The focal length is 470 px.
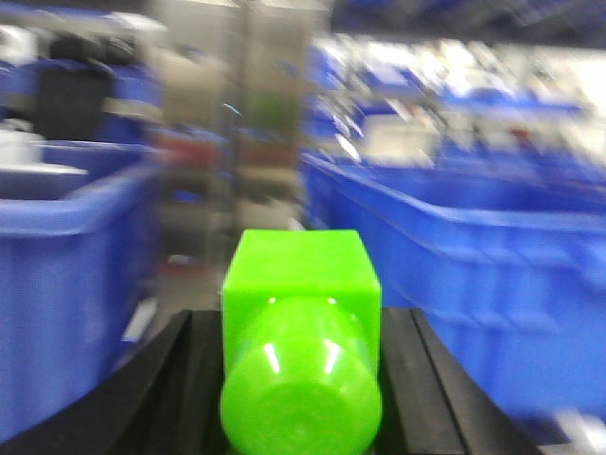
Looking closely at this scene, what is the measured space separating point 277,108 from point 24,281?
0.589 ft

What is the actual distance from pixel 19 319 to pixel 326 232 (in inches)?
8.13

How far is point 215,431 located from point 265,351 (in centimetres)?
2.0

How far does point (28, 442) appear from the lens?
6.3cm

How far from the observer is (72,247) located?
9.83 inches

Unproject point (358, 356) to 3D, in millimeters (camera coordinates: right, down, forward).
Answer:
(12, 26, 82)

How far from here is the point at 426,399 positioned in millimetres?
80

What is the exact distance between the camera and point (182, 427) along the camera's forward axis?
0.080m

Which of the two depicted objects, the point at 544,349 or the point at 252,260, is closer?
the point at 252,260

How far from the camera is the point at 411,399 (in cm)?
8.1

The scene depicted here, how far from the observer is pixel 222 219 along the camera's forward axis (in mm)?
324

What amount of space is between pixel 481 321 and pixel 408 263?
6.6 cm

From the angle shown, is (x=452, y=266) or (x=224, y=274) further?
(x=224, y=274)

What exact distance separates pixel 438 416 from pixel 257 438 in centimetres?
3.0

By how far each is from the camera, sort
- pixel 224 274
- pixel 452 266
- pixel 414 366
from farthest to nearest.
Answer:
1. pixel 224 274
2. pixel 452 266
3. pixel 414 366

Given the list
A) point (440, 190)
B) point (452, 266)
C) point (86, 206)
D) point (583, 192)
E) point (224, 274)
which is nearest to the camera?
point (86, 206)

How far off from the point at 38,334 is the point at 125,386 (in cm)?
20.9

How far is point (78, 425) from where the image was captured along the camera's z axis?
0.068 meters

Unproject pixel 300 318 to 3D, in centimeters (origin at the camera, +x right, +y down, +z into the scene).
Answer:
(0.2, 2.0, 8.5)

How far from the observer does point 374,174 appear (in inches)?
29.25

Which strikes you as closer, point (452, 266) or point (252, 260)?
point (252, 260)

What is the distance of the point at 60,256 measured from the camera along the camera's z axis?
246mm

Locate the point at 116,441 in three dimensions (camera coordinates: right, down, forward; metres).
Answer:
(-0.024, 0.032, 0.065)
